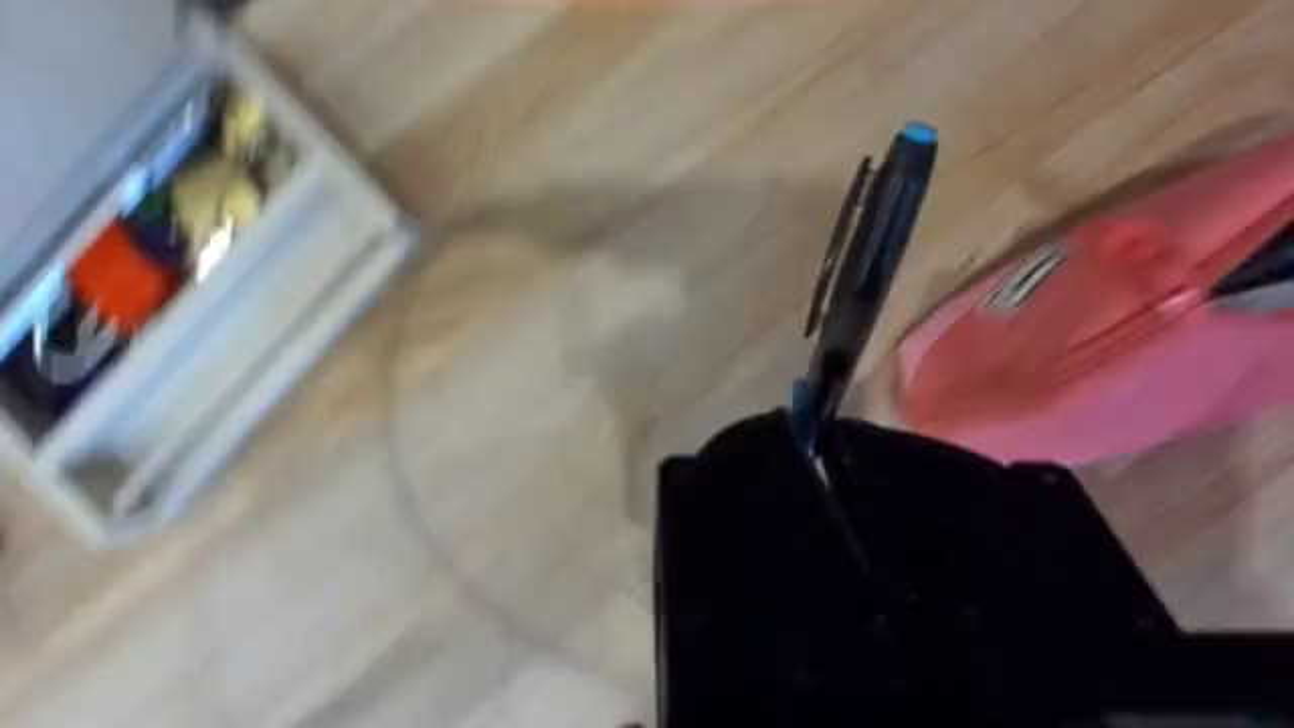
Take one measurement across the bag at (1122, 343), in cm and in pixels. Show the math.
True size ≈ 9.3 cm
Edge pixels: (1077, 226), (1160, 441)
Size in the image = sqrt((1160 - 1077)^2 + (441 - 226)^2) = 230 px
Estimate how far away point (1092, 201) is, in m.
0.335
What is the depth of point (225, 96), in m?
0.318
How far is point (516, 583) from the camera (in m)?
0.349
